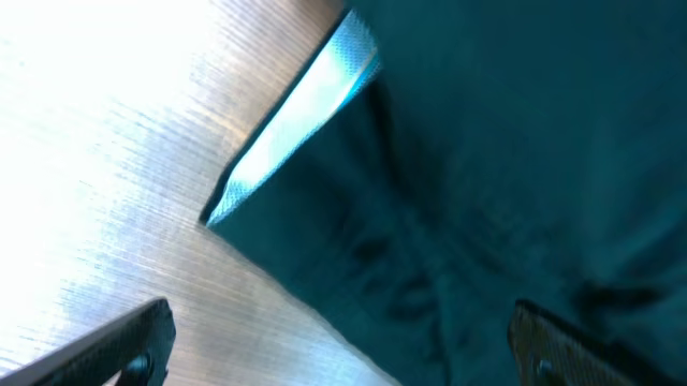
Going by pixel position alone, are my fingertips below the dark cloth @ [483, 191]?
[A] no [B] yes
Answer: B
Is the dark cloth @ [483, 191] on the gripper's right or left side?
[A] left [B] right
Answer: B
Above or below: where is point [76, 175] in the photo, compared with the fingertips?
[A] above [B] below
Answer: A
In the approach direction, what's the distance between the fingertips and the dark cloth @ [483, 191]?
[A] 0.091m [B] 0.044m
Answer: A
